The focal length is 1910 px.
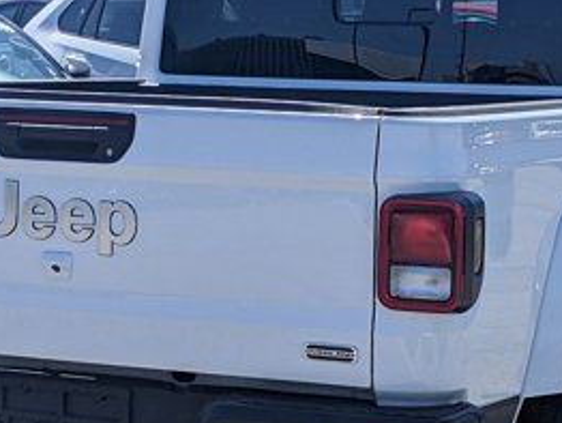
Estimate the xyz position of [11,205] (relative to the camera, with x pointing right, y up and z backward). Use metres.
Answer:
(-0.63, 0.01, -4.50)

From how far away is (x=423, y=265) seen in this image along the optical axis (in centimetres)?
406

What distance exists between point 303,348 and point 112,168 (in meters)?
0.61

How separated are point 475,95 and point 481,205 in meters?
1.71

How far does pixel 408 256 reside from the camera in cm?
406

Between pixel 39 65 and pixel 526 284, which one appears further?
pixel 39 65

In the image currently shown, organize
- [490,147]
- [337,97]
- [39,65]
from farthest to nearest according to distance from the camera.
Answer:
1. [39,65]
2. [337,97]
3. [490,147]

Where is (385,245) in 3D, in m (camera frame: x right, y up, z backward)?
(0.22, -0.07, -4.07)

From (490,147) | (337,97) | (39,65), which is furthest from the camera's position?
(39,65)

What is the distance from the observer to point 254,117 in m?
4.22

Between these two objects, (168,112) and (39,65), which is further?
(39,65)

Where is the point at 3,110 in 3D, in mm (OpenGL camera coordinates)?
(-648, 235, -4469)

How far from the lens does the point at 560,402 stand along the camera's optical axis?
15.3 feet

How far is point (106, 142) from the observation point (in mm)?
4359

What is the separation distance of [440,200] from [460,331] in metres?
0.30

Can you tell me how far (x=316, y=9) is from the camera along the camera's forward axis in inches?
240

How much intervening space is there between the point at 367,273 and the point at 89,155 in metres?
0.74

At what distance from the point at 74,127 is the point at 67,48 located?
9839 mm

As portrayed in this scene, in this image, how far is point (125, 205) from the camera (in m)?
4.37

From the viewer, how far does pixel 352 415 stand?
13.5 ft

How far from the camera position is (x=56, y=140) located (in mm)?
4405

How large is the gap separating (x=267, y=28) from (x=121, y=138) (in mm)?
1921

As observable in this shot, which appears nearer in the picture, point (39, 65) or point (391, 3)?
point (391, 3)
